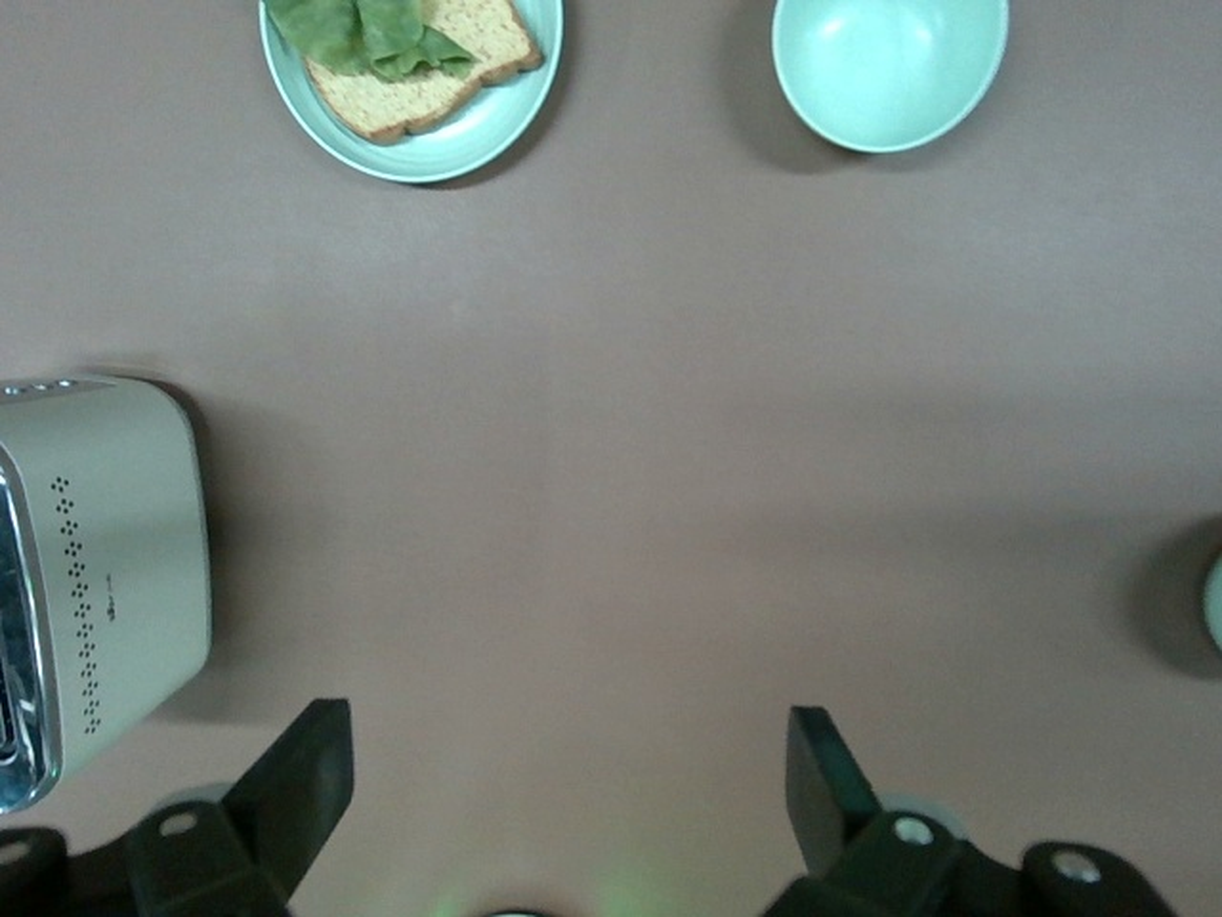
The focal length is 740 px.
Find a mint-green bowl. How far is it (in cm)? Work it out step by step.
Pixel: (881, 75)
Edge pixels: (779, 76), (993, 76)
Size in pixels = 993 - 779 = 214 px
Real size ~ 12.6 cm
Distance = focal length * real size / size in pixels = 740 * 12.6 / 214 = 43.6 cm
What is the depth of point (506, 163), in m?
0.512
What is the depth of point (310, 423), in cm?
56.3
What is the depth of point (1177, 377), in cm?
51.8
